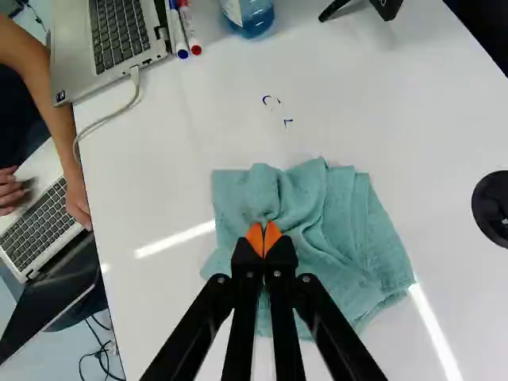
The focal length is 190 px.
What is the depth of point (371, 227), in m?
0.201
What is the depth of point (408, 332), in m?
0.193
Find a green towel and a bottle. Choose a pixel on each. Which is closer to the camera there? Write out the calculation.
Green towel: pixel (327, 208), depth ≈ 20.0 cm
Bottle: pixel (249, 16), depth ≈ 25.4 cm
Comparison: 20.0 < 25.4
Closer to the camera: green towel
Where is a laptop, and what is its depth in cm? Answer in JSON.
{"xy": [99, 37], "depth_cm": 31.6}
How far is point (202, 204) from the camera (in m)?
0.249
